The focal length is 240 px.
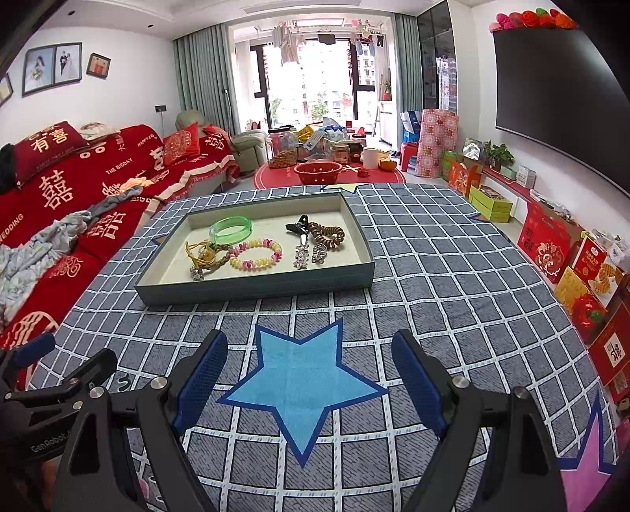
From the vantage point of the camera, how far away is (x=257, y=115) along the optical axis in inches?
153.98

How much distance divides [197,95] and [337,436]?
12.510ft

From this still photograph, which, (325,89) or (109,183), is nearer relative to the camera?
(109,183)

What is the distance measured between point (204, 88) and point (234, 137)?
1158 mm

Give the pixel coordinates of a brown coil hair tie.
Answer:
[326,234]

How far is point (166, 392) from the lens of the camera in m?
0.064

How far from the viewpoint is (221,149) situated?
76.34 inches

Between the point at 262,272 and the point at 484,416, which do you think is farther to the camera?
the point at 262,272

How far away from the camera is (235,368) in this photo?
0.646 feet

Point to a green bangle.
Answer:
(230, 228)

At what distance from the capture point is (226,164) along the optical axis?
2.029 m

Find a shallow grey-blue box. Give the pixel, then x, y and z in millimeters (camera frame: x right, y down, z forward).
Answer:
[256,285], at (-55, 17, 250)

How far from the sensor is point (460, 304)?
0.229 m

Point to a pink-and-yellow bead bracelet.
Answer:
[256, 254]

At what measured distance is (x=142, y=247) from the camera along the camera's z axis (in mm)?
400

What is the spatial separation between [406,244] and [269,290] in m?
0.202

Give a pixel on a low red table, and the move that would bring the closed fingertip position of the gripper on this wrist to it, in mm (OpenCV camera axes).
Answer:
(279, 176), offset (-134, -464, 925)

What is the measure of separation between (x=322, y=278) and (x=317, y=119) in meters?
4.732

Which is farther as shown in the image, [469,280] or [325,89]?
[325,89]

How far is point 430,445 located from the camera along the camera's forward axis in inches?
4.93

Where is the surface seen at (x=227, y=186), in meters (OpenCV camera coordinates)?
(-0.827, -0.851, 2.296)

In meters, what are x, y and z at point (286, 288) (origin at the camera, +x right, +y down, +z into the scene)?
(-0.024, 0.020, 0.256)
